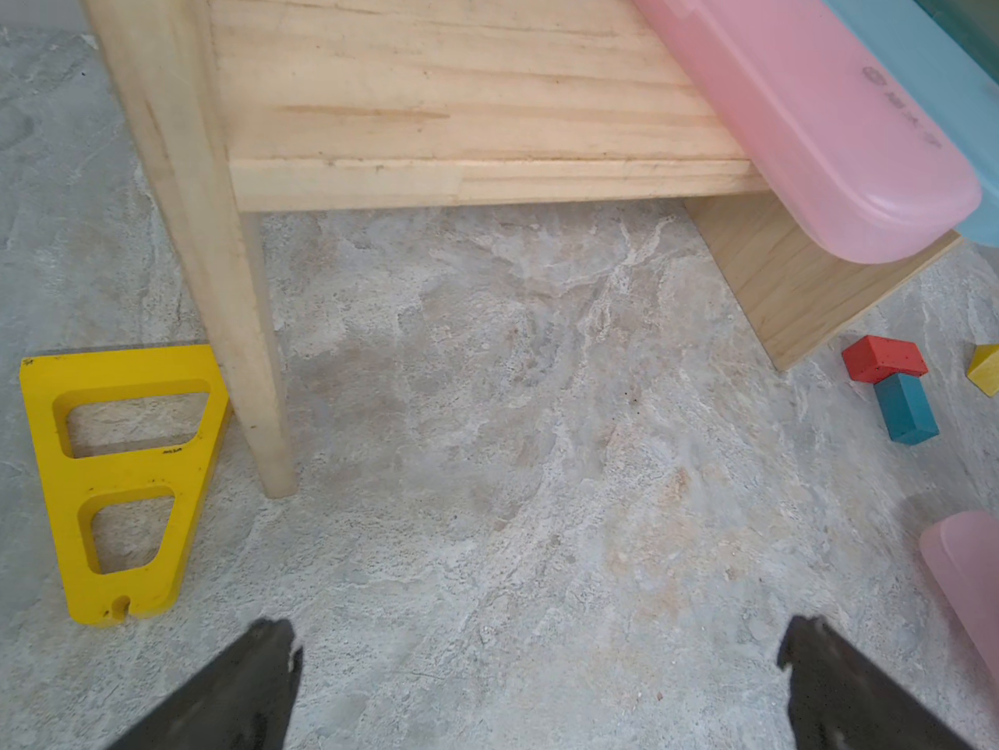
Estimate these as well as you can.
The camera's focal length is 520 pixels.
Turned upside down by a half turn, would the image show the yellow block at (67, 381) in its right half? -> yes
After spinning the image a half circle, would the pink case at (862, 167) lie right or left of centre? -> left
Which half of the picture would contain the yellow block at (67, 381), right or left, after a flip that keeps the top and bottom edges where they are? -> right
